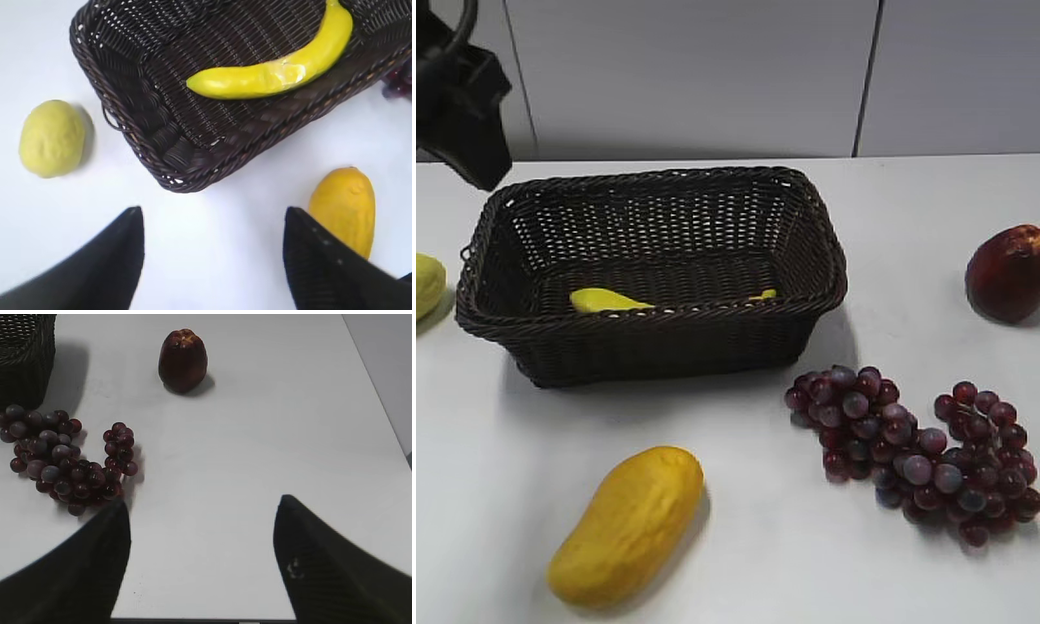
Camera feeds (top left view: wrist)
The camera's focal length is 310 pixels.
From the fingertips, the distance to the banana located at (x=277, y=68) comes to 23.5 centimeters.
The forward distance from the fingertips along the approach axis to the black basket located at (x=148, y=122) is 19.8 centimeters.
Measured against the claw, the black basket located at (x=148, y=122) lies left.
